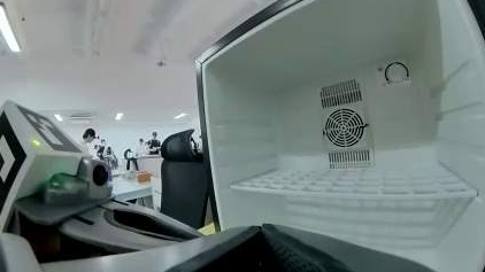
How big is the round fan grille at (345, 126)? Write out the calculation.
True span ≈ 8.3 cm
Opposite edges: (330, 142), (358, 114)
Span in the image = sqrt((358 - 330)^2 + (142 - 114)^2) = 40 px
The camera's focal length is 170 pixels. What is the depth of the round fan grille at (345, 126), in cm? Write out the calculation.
Depth = focal length * true span / span in the image = 170 * 8.3 / 40 = 35.3 cm
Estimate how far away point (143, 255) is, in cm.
6.0
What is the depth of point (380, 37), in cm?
22.2
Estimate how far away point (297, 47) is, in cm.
26.5
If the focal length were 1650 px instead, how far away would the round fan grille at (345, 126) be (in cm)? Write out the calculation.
Depth = focal length * true span / span in the image = 1650 * 8.3 / 40 = 342.4 cm
